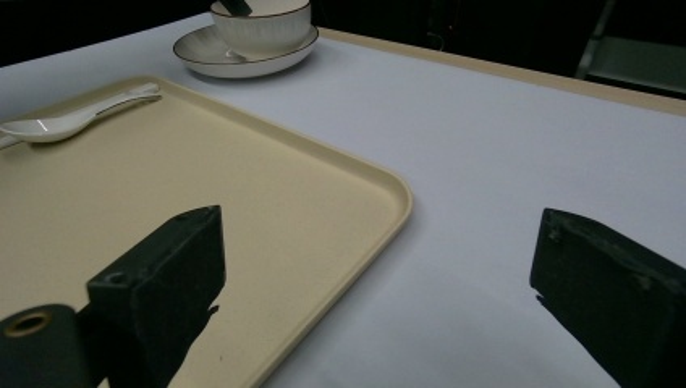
What is the true 3D distance from the spot at pixel x=591, y=154 to the spot at pixel x=70, y=235? Answer in a sentence. Answer: The Euclidean distance from the spot at pixel x=591, y=154 to the spot at pixel x=70, y=235 measures 39.1cm.
what depth is the spot at pixel x=411, y=26 at
Answer in a sentence. Answer: The photo places the spot at pixel x=411, y=26 at a depth of 150.5cm.
how far apart the spot at pixel x=588, y=262 and the spot at pixel x=262, y=217
Answer in a sentence. Answer: distance from the spot at pixel x=588, y=262 to the spot at pixel x=262, y=217 is roughly 19.8cm
At what distance from the camera does the spot at pixel x=70, y=235 appear? Answer in a sentence. Answer: The camera is separated from the spot at pixel x=70, y=235 by 23.5cm.
Please report the distance between the lens and the spot at pixel x=262, y=217. Answer in a sentence. Answer: The range from the camera to the spot at pixel x=262, y=217 is 23.8cm.
What is the depth value of the spot at pixel x=552, y=338? Answer in a sentence. Answer: The estimated depth of the spot at pixel x=552, y=338 from the camera is 17.1cm.
